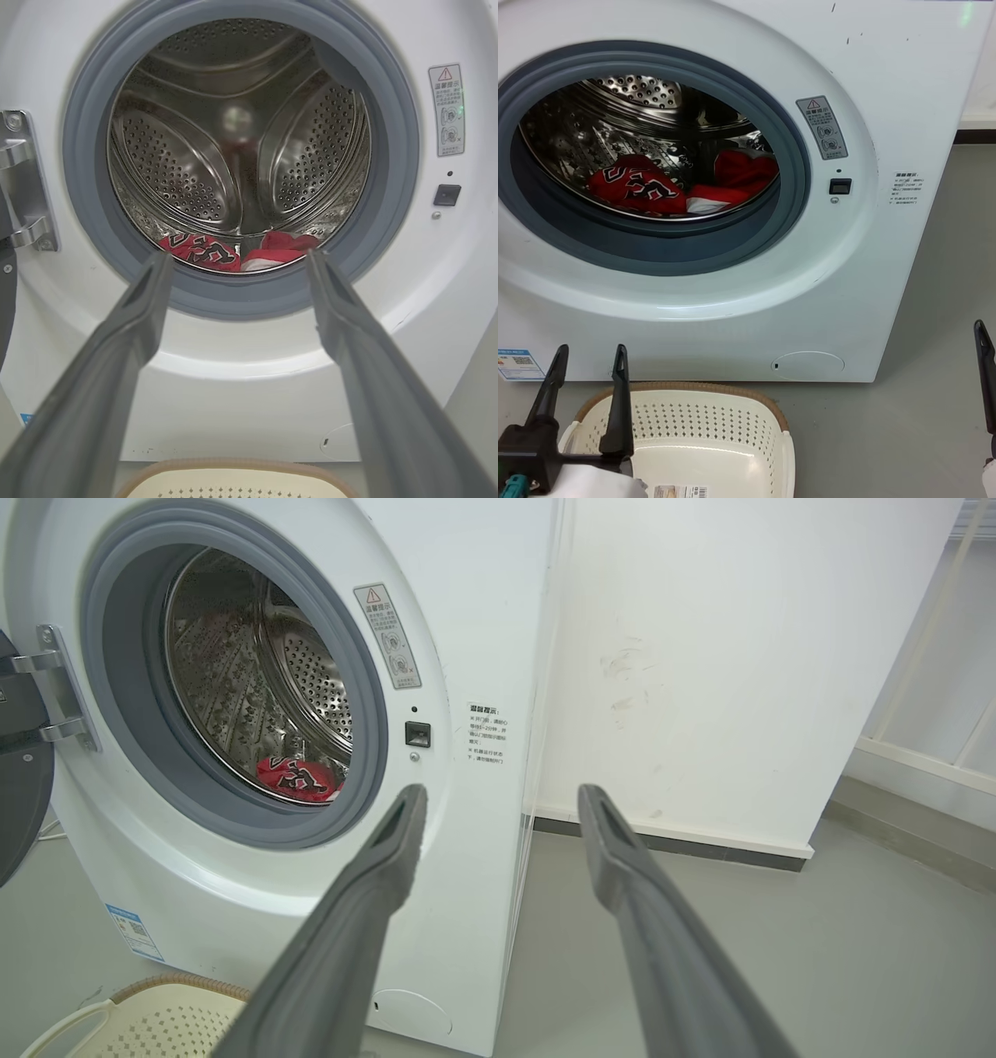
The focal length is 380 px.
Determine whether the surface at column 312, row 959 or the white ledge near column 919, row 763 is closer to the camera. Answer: surface at column 312, row 959
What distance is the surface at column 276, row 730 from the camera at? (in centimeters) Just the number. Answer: 64.1
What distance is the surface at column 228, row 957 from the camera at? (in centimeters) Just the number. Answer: 54.0
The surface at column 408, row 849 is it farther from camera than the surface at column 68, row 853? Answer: No.
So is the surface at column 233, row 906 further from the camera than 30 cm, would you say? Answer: Yes.
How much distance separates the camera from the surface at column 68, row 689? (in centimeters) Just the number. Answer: 40.4
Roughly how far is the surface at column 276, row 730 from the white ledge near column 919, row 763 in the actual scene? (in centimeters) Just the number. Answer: 178.3
